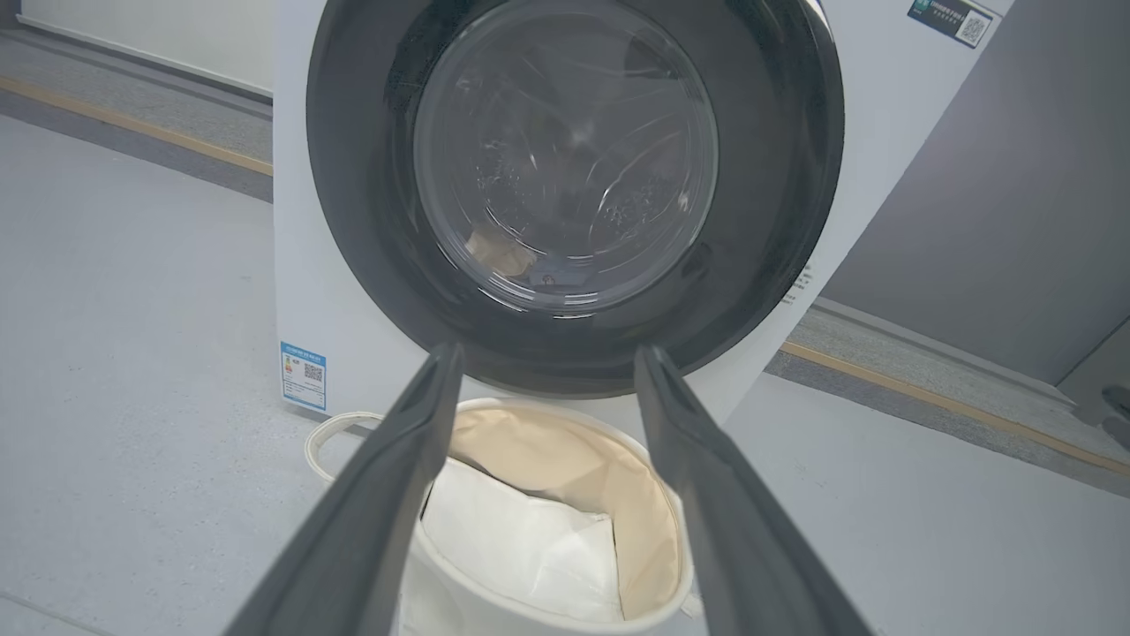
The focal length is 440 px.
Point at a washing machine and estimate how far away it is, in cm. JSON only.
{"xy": [586, 175], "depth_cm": 48.2}
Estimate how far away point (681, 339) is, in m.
0.46
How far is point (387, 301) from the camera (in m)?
0.49
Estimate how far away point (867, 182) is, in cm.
39.5
